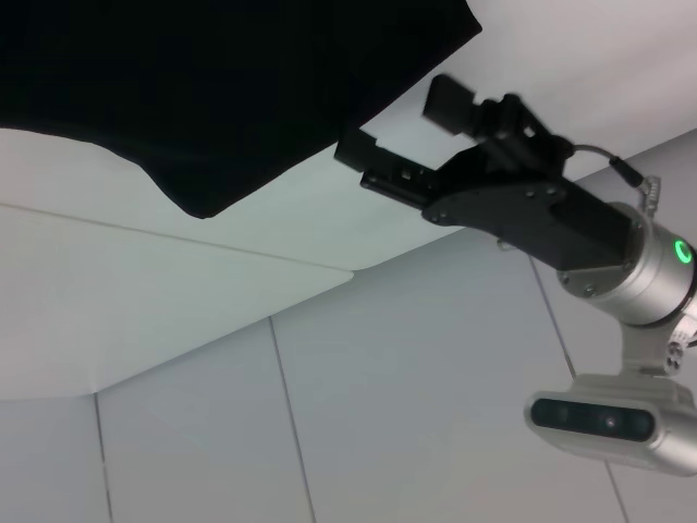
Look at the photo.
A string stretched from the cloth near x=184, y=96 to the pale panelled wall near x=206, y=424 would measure 76.2 cm.
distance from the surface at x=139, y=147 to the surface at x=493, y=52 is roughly 24.4 cm
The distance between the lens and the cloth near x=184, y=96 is 39.6 cm.
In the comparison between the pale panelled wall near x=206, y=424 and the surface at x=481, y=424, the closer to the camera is the surface at x=481, y=424.
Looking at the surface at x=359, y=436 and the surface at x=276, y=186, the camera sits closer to the surface at x=276, y=186.
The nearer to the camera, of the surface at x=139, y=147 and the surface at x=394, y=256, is the surface at x=139, y=147.
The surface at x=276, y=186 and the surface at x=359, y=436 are 46.5 cm apart.
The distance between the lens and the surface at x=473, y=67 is 46.0 cm.
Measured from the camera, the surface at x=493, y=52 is 45.0 cm away.
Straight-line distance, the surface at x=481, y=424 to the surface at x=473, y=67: 49.4 cm.
